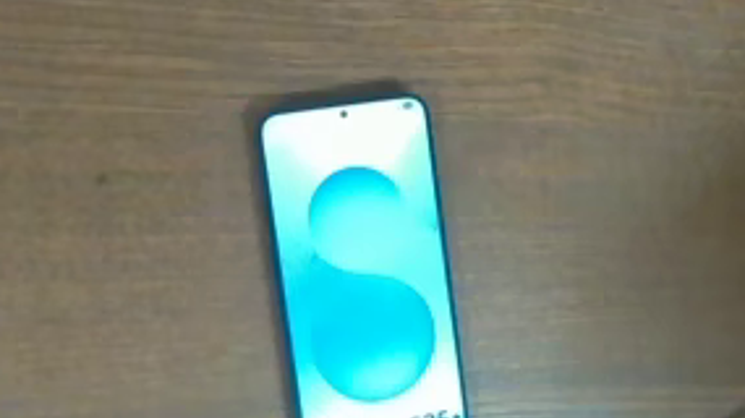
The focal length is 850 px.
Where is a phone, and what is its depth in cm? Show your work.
Position in the image: (343, 150)
Endpoints: (280, 295), (448, 271)
Size in pixels = √((448 − 280)² + (295 − 271)²) = 170 px
Real size ≈ 7.4 cm
Distance = focal length × real size / size in pixels = 850 × 7.4 / 170 = 37.0 cm
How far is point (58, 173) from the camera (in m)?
0.345
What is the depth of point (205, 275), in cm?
36.0
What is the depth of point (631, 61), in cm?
40.5
